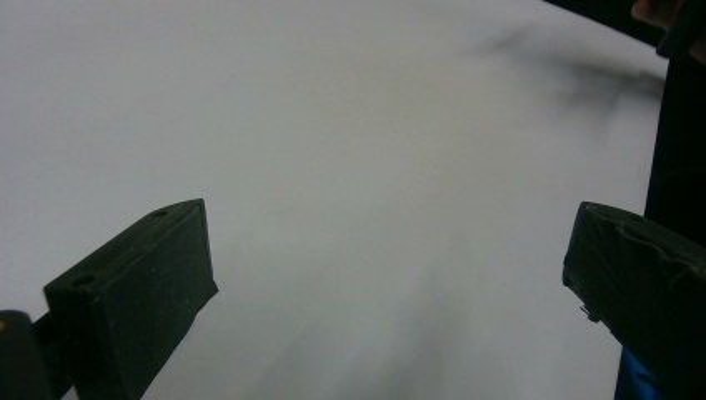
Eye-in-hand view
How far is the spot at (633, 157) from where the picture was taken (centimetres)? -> 26.9cm
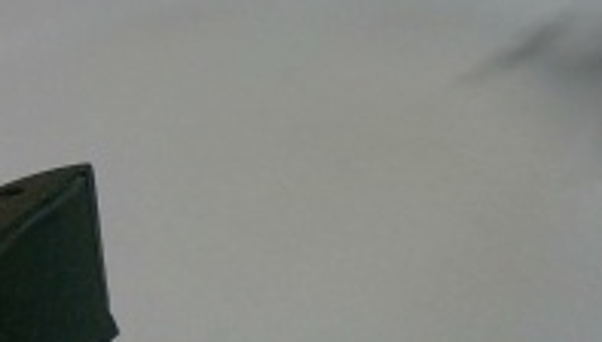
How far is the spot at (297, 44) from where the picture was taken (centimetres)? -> 40.8cm
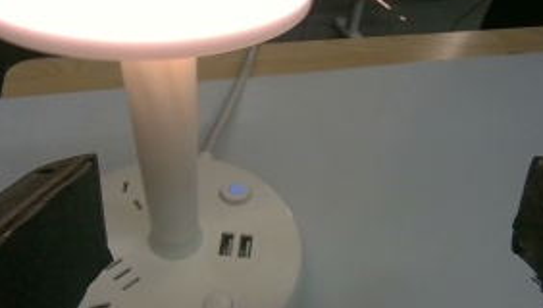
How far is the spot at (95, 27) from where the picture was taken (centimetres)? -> 9.5cm
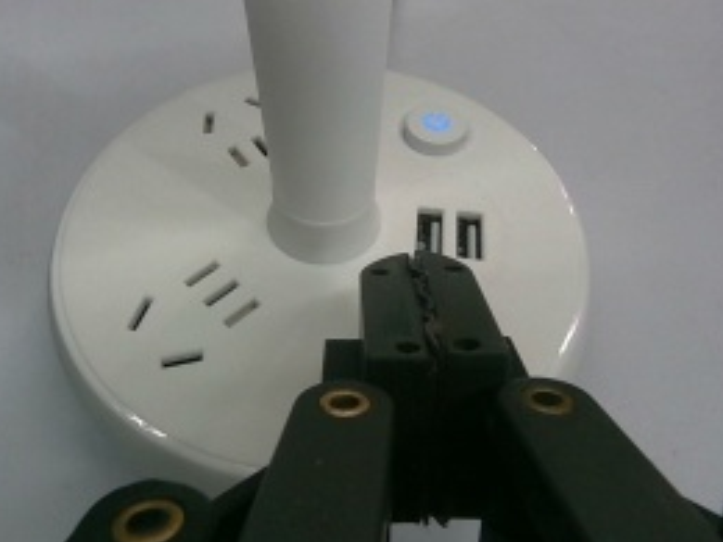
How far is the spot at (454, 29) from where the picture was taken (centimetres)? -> 22.5cm
